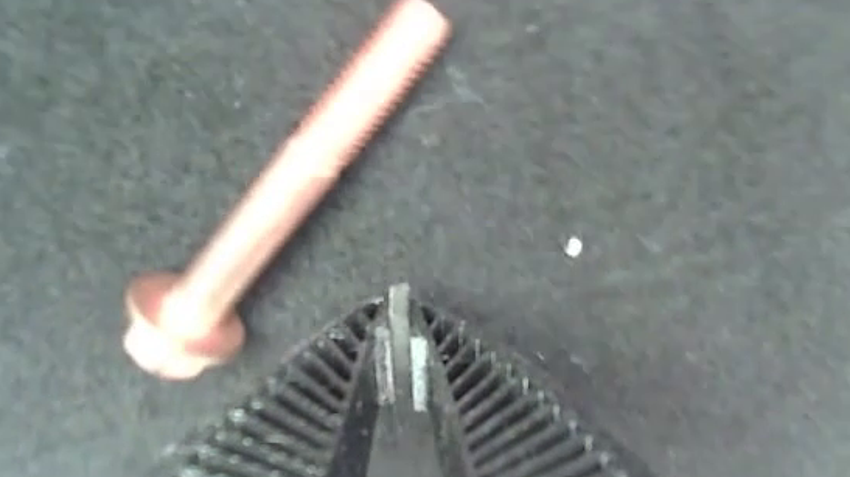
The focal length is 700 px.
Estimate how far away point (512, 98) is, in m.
0.134
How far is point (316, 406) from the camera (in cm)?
9.7
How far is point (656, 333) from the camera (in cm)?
14.6
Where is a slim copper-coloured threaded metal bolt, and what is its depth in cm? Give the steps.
Location: (184, 331)
Edges: (139, 364), (448, 37)
Apparent span = √((448 - 139)² + (364 - 37)²) = 450 px
True span ≈ 8.7 cm
Depth = focal length × true span / apparent span = 700 × 8.7 / 450 = 13.5 cm
